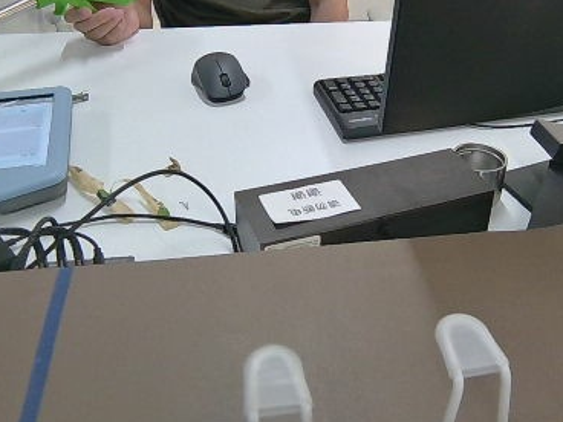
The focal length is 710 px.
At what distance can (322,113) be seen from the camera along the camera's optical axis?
2.960 feet

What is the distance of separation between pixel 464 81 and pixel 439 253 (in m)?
0.160

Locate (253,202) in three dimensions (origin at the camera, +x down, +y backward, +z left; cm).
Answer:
(-0.8, -63.4, 2.5)

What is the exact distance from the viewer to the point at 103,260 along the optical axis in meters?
0.614

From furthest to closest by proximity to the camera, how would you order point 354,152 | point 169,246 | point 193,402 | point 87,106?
point 87,106 > point 354,152 > point 169,246 > point 193,402

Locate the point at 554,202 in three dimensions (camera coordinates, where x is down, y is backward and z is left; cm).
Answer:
(-0.8, -67.7, -26.6)

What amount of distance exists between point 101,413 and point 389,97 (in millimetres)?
323

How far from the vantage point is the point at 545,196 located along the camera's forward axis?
2.242ft

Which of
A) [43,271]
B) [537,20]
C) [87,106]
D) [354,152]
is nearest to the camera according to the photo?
[43,271]

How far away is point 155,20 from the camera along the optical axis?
1.439m

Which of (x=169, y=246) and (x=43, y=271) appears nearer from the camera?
(x=43, y=271)

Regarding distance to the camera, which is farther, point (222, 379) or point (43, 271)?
point (43, 271)

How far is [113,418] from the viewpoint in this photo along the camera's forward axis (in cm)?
41.2

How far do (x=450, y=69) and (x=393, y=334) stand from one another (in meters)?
0.237

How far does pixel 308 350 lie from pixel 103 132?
0.511 metres

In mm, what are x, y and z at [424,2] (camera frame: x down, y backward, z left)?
(-159, -523, -109)

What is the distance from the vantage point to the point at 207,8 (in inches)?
52.50

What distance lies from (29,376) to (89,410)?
4.7 centimetres

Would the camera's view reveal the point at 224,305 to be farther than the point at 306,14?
No

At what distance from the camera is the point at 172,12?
1.384 metres

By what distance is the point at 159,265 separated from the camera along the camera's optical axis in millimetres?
515

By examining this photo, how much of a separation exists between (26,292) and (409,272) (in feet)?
0.860

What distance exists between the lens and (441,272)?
0.503m
